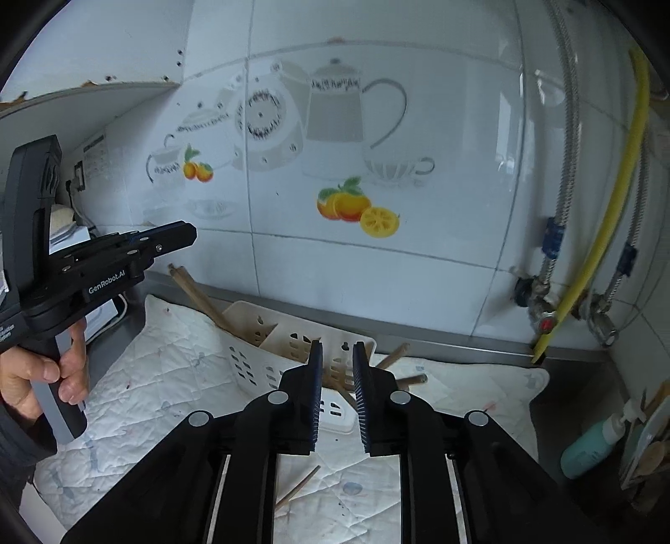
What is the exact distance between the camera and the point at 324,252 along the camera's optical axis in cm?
33.1

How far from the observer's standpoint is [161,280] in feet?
1.48

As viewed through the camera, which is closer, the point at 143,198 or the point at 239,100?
the point at 239,100

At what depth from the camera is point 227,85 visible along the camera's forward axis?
241mm

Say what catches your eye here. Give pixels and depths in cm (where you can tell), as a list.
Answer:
- quilted white mat [176, 360]: 40.3 cm
- tiled wall [377, 272]: 32.4 cm
- teal pump bottle [591, 448]

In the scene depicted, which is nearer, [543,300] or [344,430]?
[543,300]

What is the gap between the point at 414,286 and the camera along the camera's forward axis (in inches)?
12.60

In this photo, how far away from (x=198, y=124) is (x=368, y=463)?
0.52 m

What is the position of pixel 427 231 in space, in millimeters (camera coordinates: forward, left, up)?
(280, -108, 62)

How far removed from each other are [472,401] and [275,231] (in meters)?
0.39

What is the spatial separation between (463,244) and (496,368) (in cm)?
18.9

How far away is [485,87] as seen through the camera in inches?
6.90

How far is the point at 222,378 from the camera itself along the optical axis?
0.39 m

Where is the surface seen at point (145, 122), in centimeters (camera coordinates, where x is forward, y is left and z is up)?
(28.9, 33.0, 28.3)

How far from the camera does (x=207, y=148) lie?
0.29 meters

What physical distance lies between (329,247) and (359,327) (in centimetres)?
11.8

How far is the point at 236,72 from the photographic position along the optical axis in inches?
9.04

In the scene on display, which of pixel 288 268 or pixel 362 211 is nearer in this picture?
pixel 362 211
